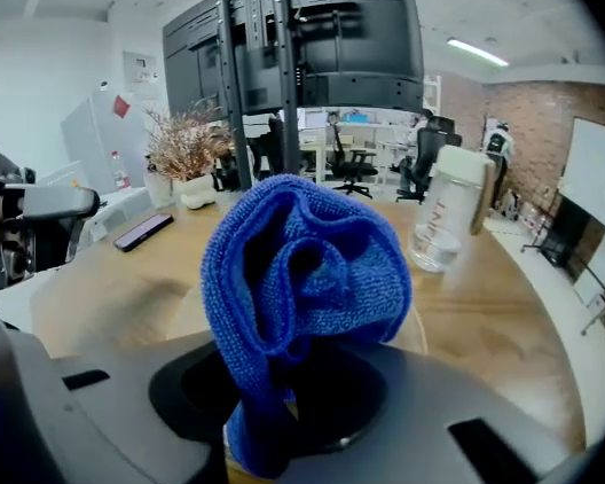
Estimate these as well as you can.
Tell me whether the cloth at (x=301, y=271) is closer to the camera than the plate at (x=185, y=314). yes
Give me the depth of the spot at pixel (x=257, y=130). 1.465 meters
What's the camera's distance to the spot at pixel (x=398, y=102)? 0.449 meters
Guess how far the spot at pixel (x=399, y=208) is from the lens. 0.399 meters
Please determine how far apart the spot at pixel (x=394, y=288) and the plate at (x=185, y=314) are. 0.207 meters
